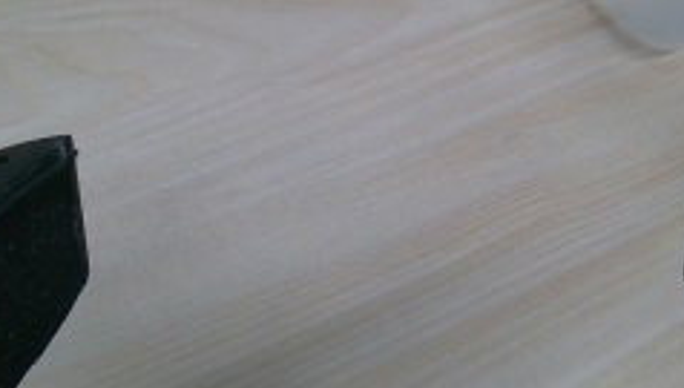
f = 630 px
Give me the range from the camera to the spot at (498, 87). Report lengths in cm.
21.2
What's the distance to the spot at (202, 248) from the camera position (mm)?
162
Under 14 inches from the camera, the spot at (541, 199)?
Yes
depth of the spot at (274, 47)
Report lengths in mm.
194
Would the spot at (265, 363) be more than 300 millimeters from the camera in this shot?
No
